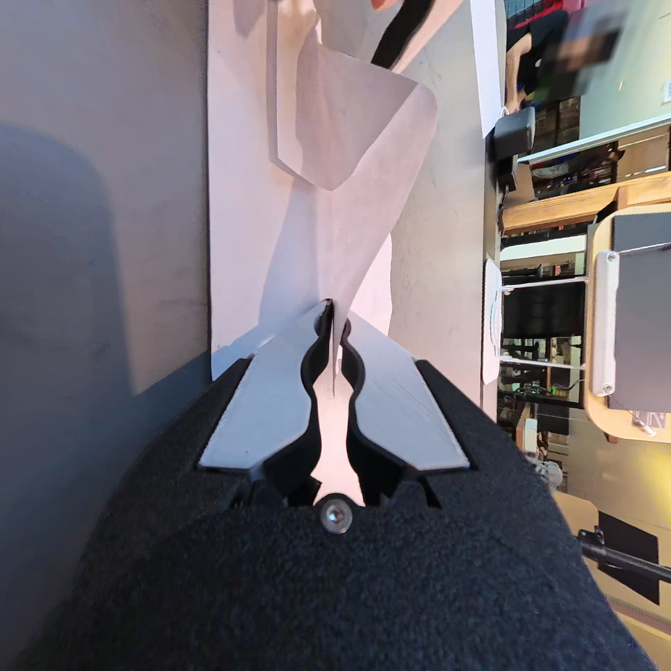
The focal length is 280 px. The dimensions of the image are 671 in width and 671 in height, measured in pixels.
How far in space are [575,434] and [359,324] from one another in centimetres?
419.7

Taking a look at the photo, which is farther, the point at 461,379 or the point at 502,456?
the point at 461,379

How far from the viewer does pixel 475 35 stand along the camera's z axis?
16.00 inches

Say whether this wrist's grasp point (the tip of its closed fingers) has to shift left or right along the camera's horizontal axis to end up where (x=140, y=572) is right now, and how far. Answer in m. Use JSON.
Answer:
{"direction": "left", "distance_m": 0.031}

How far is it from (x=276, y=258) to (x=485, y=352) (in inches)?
18.36

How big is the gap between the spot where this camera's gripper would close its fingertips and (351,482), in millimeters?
115

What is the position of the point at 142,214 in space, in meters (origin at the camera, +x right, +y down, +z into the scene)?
(-0.061, -0.038, 0.088)

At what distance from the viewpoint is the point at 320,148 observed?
0.14 m

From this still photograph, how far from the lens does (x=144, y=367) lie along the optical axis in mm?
90

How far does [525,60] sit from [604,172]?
261.6cm

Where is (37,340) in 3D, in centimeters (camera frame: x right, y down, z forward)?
(-7.5, 0.1, 7.1)

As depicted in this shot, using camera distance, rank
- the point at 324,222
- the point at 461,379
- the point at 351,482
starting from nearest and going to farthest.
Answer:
the point at 324,222
the point at 351,482
the point at 461,379

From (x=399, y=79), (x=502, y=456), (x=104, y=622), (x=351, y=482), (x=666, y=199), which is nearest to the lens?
(x=104, y=622)

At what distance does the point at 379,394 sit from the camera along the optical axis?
0.08m

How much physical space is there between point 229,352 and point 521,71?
385.1cm

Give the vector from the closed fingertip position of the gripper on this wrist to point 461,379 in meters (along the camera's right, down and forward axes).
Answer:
(0.176, 0.075, 0.240)

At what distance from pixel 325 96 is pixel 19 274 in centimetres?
14.0

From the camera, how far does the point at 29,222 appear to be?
7.0 cm

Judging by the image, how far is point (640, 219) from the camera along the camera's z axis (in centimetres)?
40.6

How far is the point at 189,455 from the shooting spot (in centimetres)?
6.6

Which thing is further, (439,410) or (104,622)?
(439,410)

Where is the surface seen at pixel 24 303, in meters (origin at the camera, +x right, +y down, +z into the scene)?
(-0.076, -0.008, 0.069)

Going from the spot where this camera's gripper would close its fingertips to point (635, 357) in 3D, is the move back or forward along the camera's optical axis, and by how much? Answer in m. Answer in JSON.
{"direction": "forward", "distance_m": 0.255}

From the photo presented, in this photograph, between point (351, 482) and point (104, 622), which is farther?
point (351, 482)

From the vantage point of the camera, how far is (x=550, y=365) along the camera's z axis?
1.617 feet

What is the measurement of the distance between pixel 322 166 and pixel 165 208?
0.09 m

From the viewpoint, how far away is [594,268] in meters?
0.42
